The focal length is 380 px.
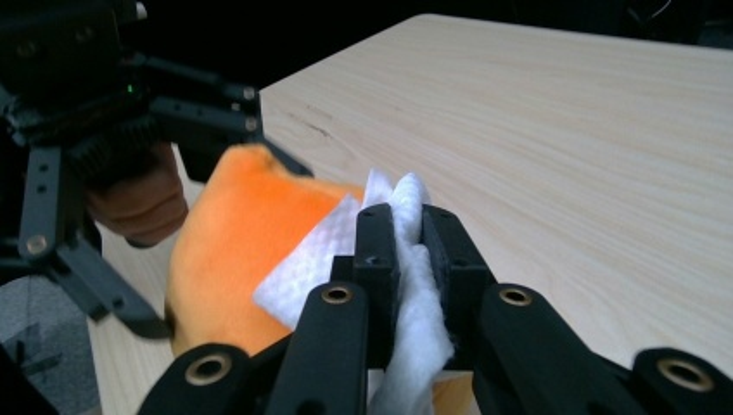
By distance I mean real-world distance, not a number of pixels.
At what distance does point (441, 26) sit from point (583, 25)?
1220 millimetres

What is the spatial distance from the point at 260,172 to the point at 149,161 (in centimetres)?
8.8

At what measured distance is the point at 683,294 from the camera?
0.203 metres

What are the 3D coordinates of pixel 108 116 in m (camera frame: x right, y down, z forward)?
(-0.110, -0.040, 0.160)

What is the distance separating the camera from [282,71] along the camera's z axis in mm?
695

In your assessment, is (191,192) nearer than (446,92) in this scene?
Yes

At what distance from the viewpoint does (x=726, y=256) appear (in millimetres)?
214

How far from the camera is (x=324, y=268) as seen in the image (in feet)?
0.333

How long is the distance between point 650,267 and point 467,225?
0.110 m

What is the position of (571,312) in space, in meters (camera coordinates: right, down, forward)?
(0.116, 0.058, 0.209)

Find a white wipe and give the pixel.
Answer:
(346, 251)

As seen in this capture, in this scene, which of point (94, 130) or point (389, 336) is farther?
point (94, 130)

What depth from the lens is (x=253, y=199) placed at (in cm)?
13.6

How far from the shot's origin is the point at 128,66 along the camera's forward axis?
0.563ft

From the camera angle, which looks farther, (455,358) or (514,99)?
(514,99)

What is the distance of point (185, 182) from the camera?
1.291ft

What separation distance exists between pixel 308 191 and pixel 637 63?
0.425 metres

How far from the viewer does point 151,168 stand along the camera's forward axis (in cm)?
18.8
